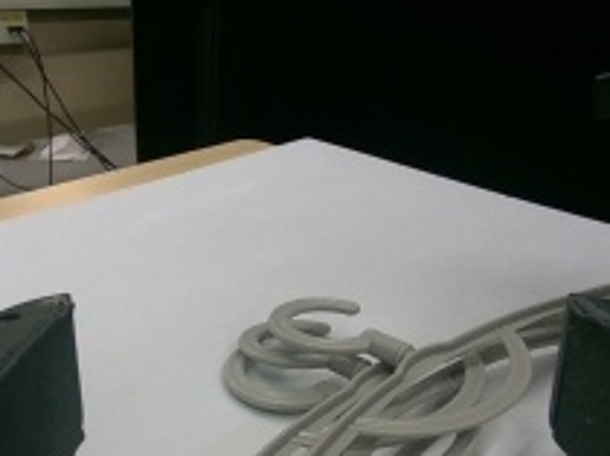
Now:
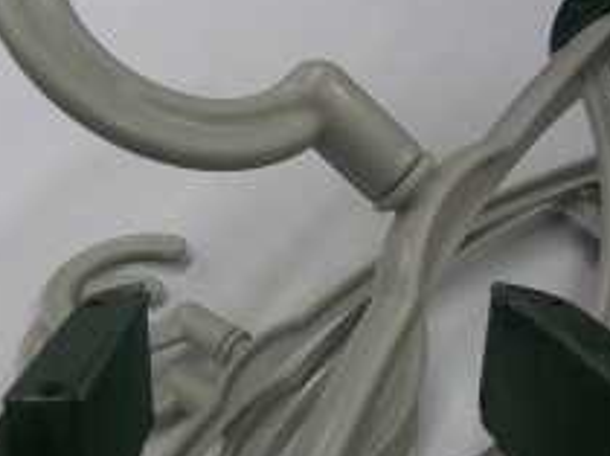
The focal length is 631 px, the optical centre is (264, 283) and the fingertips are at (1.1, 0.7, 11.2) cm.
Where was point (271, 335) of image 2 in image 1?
[428, 350]
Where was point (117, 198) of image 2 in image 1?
[304, 282]
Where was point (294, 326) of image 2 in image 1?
[444, 347]
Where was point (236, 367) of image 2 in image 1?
[407, 363]
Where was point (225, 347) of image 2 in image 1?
[400, 352]
